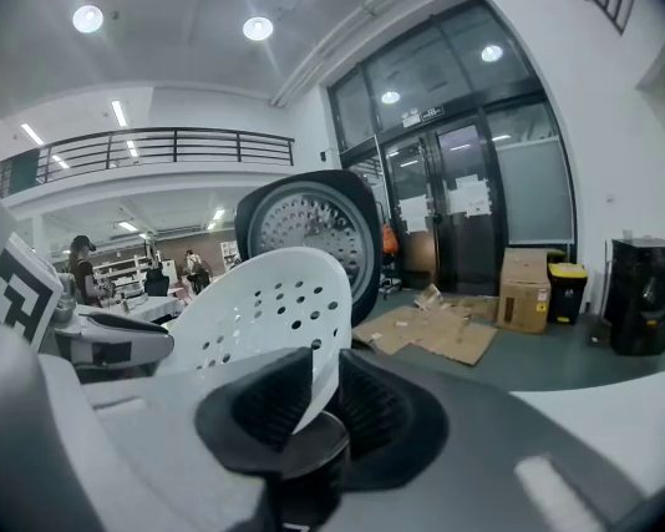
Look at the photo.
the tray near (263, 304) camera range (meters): 0.2
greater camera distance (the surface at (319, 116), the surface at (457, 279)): surface at (319, 116)
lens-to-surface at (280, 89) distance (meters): 3.2
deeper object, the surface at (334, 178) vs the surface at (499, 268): surface at (499, 268)
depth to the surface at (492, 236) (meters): 2.0
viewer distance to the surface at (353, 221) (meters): 0.3
